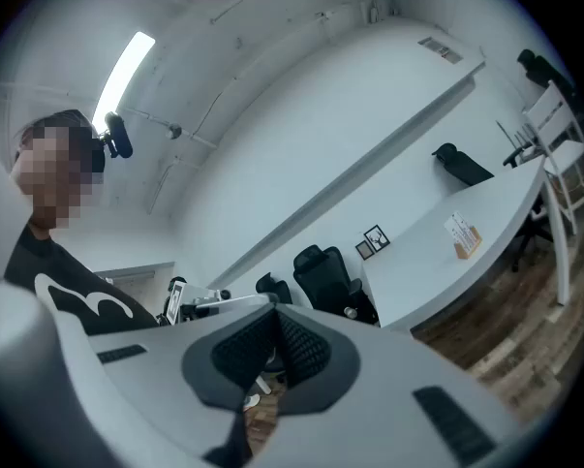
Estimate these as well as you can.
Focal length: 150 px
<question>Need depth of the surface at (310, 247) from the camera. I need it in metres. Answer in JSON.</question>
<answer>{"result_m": 1.285}</answer>
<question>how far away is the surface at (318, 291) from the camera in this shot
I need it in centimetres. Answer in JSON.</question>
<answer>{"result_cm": 126.4}</answer>
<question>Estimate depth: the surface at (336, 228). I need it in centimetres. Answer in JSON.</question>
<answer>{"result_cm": 133.6}</answer>
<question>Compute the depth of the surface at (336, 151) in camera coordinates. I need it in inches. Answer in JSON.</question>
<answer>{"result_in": 45.9}</answer>
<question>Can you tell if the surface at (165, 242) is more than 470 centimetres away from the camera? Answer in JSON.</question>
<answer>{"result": false}</answer>
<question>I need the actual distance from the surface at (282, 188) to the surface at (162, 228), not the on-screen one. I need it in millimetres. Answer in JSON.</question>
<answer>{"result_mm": 2384}</answer>
